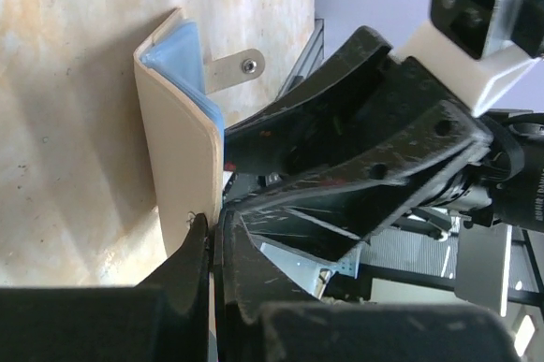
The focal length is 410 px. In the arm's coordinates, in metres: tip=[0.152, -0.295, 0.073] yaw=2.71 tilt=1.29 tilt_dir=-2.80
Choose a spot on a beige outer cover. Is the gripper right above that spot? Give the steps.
Beige outer cover: at (184, 140)
Spot straight below the gripper: (81, 205)
Error right in the image ≈ 0.004 m
Error up in the image ≈ 0.028 m
Image right, in the arm's axes = (cos(yaw), sin(yaw)) = (cos(2.71), sin(2.71)) = (-0.908, 0.418)
Image up, in the arm's axes = (-sin(yaw), cos(yaw)) = (-0.418, -0.908)
Move = error right × image right + error up × image up = 0.004 × (-0.908, 0.418) + 0.028 × (-0.418, -0.908) = (-0.015, -0.024) m
Goal = tip + move = (0.152, -0.295) + (-0.015, -0.024) = (0.137, -0.319) m
Distance to move = √((-0.015)² + (-0.024)²) = 0.028 m
Lined up (within 0.02 m)? 0.028 ≥ 0.02, so no
